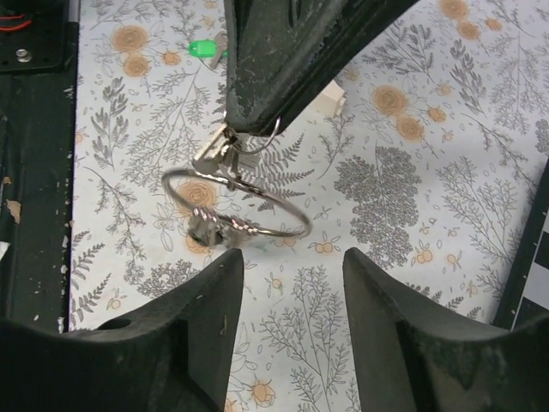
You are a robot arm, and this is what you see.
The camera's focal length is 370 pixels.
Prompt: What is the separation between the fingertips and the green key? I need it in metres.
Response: 0.354 metres.

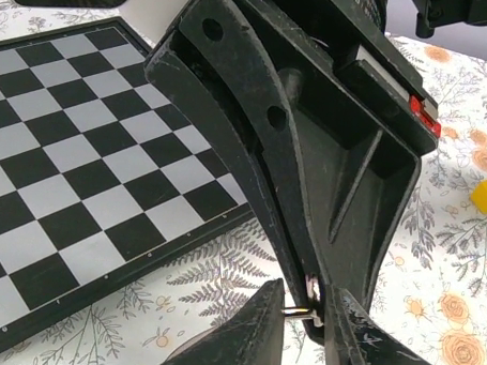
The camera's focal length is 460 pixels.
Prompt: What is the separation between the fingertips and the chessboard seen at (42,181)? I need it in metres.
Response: 0.321 metres.

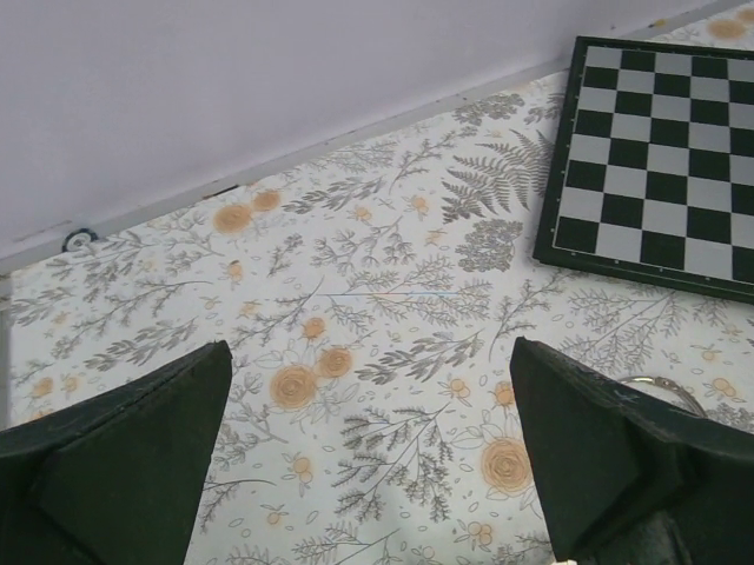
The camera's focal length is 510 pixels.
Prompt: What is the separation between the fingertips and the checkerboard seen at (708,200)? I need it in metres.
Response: 0.436 metres.

